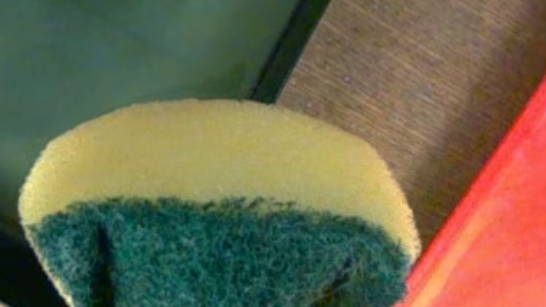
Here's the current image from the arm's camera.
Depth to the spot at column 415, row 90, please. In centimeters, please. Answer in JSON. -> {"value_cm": 23.5}
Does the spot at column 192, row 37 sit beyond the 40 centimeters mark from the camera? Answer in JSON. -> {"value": false}
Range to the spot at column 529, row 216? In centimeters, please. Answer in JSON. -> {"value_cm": 24.0}
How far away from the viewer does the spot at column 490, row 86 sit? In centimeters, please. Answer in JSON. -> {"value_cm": 23.6}
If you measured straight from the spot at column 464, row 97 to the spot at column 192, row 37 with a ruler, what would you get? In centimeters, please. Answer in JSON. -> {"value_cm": 10.9}
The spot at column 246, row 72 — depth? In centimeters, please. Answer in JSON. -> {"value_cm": 22.7}
